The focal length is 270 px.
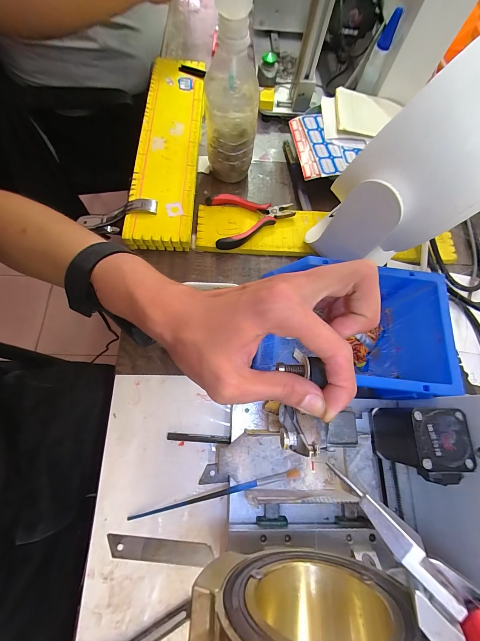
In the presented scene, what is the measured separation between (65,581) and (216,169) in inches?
21.62

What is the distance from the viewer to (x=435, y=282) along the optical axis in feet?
0.870

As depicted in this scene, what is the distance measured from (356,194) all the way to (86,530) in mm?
503

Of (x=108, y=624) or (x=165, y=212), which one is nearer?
(x=108, y=624)

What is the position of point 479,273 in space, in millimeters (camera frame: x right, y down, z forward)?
(317, -62, 355)

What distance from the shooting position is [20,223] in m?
0.229

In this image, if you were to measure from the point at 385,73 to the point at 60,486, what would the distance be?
2.237 feet

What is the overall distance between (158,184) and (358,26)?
14.06 inches

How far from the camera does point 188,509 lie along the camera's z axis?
257mm

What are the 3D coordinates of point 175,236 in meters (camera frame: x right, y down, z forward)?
(-0.079, -0.102, 0.325)

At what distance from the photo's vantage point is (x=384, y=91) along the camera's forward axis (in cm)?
39.2

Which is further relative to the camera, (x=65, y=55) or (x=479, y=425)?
(x=65, y=55)

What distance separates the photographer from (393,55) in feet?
1.146

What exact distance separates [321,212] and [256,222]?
9.1cm

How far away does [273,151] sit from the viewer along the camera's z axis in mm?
413

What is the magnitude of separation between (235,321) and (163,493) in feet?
0.713

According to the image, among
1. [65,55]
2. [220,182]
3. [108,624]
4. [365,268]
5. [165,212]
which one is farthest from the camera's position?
[65,55]

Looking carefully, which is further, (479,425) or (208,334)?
(479,425)

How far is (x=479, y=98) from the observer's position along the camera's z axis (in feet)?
0.554

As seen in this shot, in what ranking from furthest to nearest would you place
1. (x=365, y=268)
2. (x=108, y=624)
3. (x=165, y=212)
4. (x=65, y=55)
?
(x=65, y=55) > (x=165, y=212) > (x=108, y=624) > (x=365, y=268)

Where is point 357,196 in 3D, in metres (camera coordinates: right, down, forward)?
(0.101, -0.106, 0.230)

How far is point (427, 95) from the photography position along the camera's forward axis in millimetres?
177

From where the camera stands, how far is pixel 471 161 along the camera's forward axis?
185 mm
